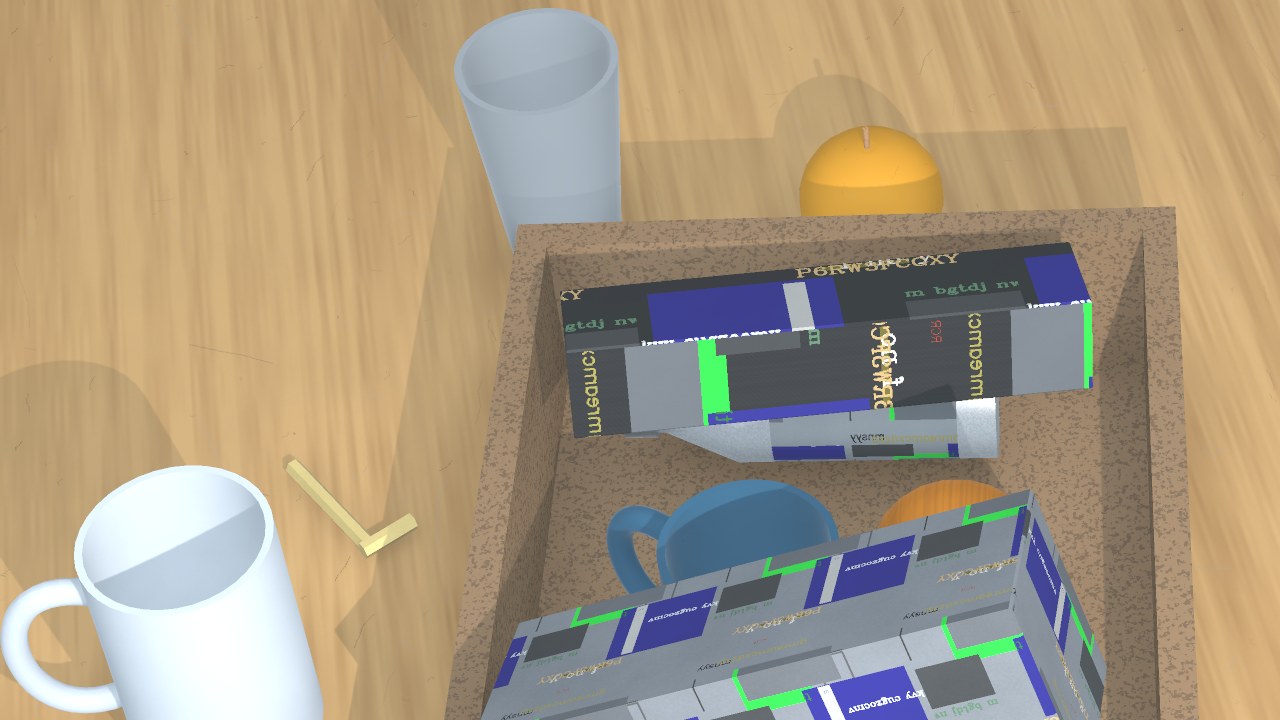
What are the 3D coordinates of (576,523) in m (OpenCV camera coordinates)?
(-0.025, 0.064, 1.360)

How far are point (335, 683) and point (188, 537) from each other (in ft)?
0.274

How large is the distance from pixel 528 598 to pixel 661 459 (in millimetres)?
101

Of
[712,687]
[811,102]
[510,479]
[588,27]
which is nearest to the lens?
[712,687]

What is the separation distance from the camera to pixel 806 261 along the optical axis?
4.476 feet

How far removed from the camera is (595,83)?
144.2cm

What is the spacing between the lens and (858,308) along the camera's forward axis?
1.286m

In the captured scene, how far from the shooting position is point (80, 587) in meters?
1.248

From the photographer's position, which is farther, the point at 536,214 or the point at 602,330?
the point at 536,214

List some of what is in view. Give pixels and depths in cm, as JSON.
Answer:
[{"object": "hex key", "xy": [346, 518], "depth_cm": 137.1}, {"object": "cup", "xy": [554, 143], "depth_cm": 139.9}]

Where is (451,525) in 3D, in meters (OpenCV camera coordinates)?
(-0.075, 0.066, 1.371)

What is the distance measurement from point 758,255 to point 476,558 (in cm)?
19.0

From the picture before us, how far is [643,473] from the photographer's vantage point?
137.5 centimetres

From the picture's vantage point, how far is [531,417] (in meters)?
1.324

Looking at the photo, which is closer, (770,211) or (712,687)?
(712,687)

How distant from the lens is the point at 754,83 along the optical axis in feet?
5.053

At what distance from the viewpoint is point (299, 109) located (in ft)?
5.125

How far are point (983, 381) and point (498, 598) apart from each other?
20.2cm
